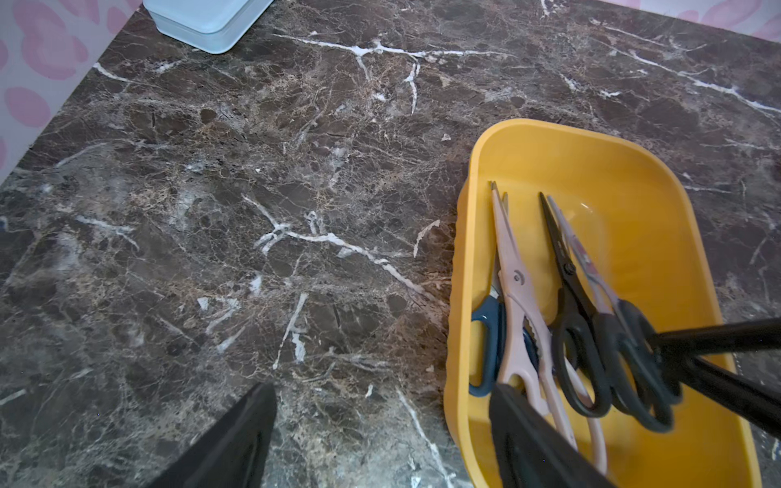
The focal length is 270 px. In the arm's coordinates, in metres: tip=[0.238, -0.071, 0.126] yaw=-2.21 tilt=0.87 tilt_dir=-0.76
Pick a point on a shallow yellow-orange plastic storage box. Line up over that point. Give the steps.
Shallow yellow-orange plastic storage box: pixel (619, 195)
Spot straight below the gripper: (360, 380)
Gap right in the picture ≈ 0.216 m
Gap up in the picture ≈ 0.135 m
Picture right, in the arm's axes = (cos(yaw), sin(yaw)) = (cos(-2.21), sin(-2.21)) = (-0.597, -0.803)
Picture up, in the arm's axes = (-sin(yaw), cos(yaw)) = (0.803, -0.597)
Move = gap right * picture right + gap up * picture up = 0.216 * (-0.597, -0.803) + 0.135 * (0.803, -0.597) = (-0.021, -0.254) m
Goal = tip + move = (0.238, -0.071) + (-0.021, -0.254) = (0.217, -0.325) m
Length of the move = sqrt((-0.021)^2 + (-0.254)^2) = 0.255 m
Already lined up (within 0.02 m)? 0.255 >= 0.02, so no
